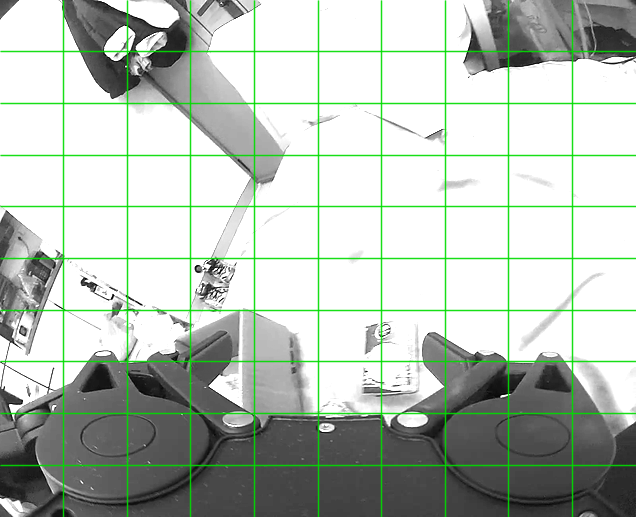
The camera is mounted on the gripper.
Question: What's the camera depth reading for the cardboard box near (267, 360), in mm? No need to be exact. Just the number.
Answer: 299

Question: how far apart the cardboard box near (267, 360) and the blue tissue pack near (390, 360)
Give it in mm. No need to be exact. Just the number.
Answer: 129

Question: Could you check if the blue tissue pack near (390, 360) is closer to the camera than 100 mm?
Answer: No

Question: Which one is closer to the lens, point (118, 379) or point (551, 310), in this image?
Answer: point (118, 379)

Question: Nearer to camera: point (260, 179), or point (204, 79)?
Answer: point (204, 79)

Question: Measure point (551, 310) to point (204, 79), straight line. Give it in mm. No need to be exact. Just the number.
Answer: 1460

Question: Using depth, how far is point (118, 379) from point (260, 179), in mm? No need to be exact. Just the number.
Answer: 1727

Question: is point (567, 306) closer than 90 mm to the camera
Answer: No

